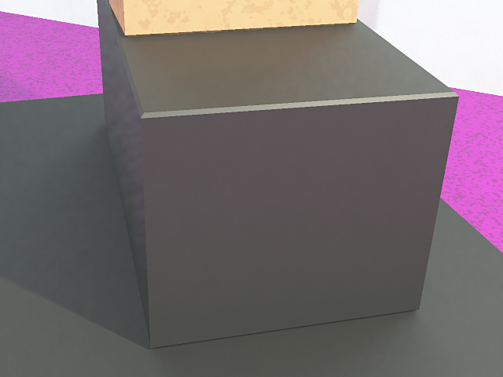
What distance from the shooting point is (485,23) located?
38.3cm

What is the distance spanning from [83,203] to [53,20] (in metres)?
0.299

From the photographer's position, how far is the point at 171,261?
0.529ft

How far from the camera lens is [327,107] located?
0.499ft

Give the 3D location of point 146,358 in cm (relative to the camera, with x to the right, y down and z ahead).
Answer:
(-2.5, 4.0, 17.0)

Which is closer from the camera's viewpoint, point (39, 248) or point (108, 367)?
point (108, 367)

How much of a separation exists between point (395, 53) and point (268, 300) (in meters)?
0.070

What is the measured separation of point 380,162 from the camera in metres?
0.162

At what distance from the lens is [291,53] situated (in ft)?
0.584

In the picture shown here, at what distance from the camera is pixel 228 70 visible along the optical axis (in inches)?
6.54

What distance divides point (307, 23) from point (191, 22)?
3.3 centimetres

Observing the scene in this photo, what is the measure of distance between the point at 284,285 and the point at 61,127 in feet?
0.470

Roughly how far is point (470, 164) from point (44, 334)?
8.40 inches

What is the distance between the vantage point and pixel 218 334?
0.575 ft

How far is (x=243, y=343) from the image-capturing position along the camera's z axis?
176 mm

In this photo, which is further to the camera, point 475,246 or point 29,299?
point 475,246

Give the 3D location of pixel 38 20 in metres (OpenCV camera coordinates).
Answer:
(-0.145, -0.115, 0.491)

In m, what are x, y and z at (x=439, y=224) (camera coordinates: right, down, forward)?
(0.060, 0.011, 0.228)

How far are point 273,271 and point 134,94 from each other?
5.2 cm

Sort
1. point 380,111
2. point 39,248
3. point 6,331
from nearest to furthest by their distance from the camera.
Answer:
point 380,111, point 6,331, point 39,248

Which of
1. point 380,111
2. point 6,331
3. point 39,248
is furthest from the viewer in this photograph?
point 39,248

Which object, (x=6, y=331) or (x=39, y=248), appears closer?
(x=6, y=331)

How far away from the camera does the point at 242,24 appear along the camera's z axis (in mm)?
192
